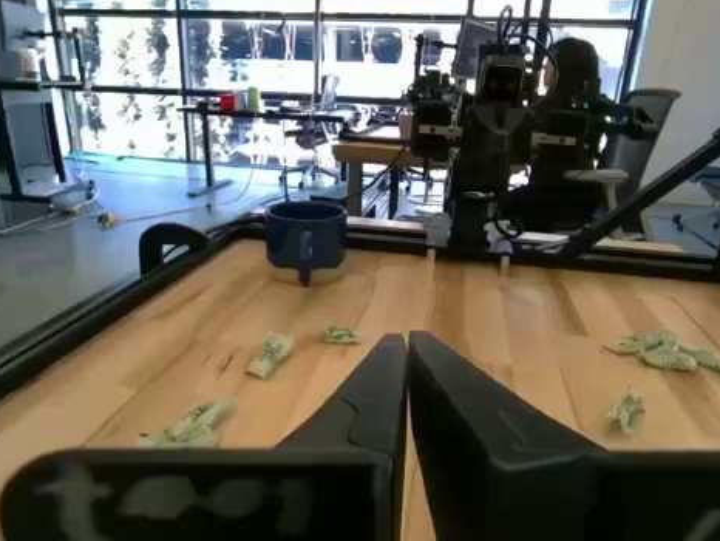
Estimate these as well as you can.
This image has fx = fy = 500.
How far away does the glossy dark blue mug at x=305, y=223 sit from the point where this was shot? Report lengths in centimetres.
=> Approximately 59.8cm.
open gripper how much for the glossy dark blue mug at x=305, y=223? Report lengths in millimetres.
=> Approximately 97mm.
